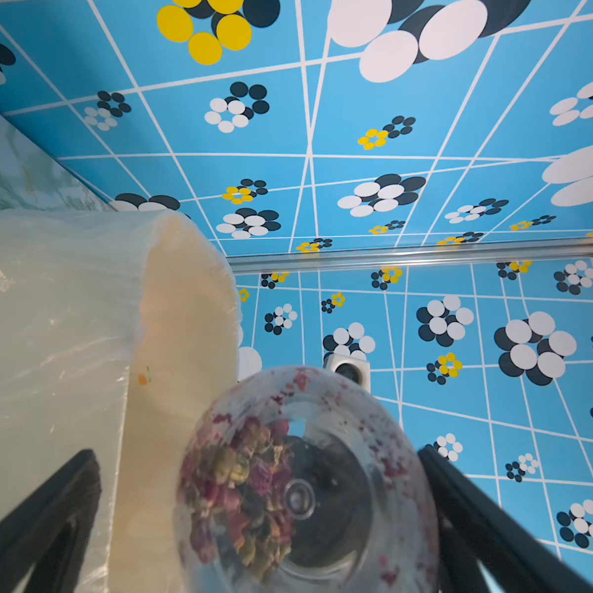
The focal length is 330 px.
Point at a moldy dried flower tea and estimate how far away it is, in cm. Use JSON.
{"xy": [236, 487], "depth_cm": 8.3}
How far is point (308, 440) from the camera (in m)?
0.085
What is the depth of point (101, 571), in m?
0.128
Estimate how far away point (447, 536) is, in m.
0.081
